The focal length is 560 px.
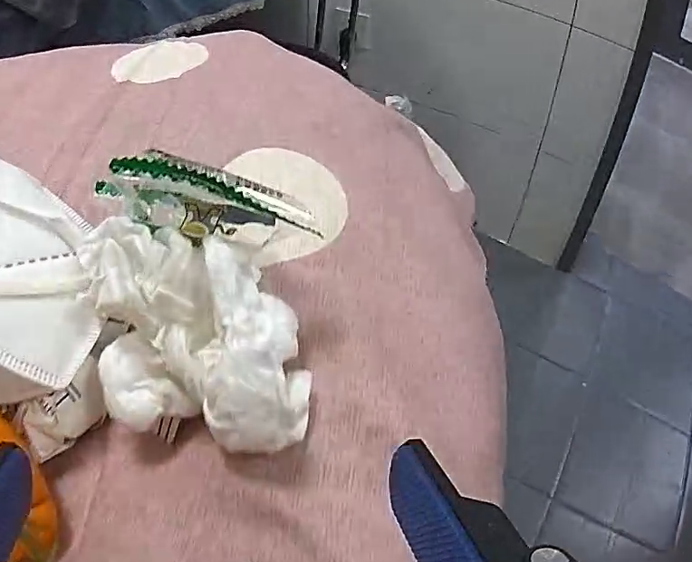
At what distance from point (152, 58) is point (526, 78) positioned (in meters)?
0.96

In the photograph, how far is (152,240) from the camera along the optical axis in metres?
0.17

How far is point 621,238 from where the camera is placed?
1.69m

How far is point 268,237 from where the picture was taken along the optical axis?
222mm

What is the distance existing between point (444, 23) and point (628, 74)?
1.323 feet

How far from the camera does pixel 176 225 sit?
0.544 feet

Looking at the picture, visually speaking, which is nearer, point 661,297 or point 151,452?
point 151,452

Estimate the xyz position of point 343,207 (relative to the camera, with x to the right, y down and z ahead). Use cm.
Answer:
(-0.1, -3.2, 23.9)

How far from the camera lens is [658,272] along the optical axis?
5.255 ft

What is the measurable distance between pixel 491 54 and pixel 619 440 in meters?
0.82

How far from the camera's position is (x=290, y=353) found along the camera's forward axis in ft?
0.53

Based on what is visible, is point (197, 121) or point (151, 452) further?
point (197, 121)

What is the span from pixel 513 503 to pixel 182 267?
903 mm

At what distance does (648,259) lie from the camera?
163.6cm

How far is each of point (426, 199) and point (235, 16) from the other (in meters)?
0.84

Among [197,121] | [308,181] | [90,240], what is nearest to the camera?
[90,240]

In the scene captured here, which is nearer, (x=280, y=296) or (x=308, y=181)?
(x=280, y=296)

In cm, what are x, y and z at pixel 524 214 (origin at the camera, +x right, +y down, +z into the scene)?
(43.9, -16.0, 130.1)

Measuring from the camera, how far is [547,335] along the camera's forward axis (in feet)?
3.89

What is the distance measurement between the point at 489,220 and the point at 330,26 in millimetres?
595

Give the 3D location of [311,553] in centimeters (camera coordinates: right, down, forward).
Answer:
(-0.7, 7.6, 14.3)

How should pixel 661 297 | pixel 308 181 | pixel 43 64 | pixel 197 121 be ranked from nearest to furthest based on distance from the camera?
pixel 308 181
pixel 197 121
pixel 43 64
pixel 661 297

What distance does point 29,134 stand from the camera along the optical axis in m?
0.29
